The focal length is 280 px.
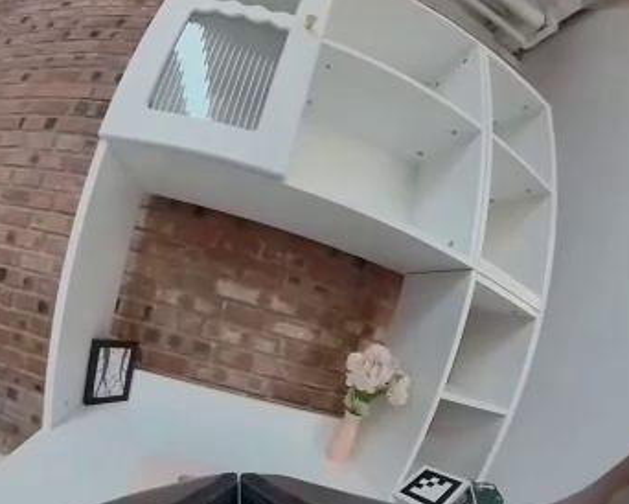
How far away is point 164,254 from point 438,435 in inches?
36.98

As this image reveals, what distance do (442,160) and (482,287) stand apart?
1.111ft

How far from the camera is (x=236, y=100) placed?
0.442 meters

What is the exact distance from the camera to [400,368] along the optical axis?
0.629 m

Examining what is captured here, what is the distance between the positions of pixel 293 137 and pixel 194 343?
53.2cm

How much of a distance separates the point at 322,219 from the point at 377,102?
0.326 m

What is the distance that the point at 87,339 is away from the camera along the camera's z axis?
39.9 cm

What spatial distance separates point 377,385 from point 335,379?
0.863ft

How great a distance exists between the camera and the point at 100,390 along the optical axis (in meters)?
0.424

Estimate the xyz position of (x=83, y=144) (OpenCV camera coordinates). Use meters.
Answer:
(-0.603, -0.349, 0.622)

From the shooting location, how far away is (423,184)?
2.576 ft

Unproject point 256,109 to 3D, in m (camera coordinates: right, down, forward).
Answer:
(-0.082, -0.232, 0.445)

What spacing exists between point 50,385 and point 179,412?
0.327 meters

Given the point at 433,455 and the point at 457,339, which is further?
the point at 433,455

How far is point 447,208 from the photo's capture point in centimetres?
66.8

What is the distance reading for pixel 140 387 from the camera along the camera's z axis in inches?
19.98

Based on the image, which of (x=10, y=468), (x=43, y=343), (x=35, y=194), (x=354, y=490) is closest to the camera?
(x=10, y=468)

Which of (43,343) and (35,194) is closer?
(43,343)

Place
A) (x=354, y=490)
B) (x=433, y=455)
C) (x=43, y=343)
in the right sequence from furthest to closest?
1. (x=433, y=455)
2. (x=43, y=343)
3. (x=354, y=490)

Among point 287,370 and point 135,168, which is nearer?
point 135,168

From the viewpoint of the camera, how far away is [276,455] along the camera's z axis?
19.62 inches

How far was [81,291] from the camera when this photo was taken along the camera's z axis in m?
0.365

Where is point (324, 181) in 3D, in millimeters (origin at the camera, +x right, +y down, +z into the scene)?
(28, -180, 743)
